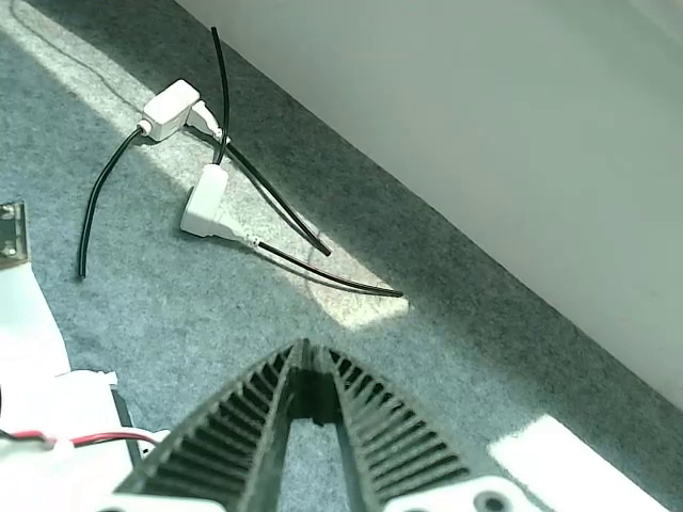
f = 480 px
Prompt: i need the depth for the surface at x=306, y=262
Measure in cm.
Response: ~38.9 cm.

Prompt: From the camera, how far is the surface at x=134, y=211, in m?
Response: ~0.355 m.

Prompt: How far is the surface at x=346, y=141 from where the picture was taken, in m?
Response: ~0.466 m.

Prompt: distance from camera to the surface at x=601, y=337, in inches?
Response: ~18.0 in.

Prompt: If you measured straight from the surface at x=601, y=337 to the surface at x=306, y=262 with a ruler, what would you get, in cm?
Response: ~29.0 cm.

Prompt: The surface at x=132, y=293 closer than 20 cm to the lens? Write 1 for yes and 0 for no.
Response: 0

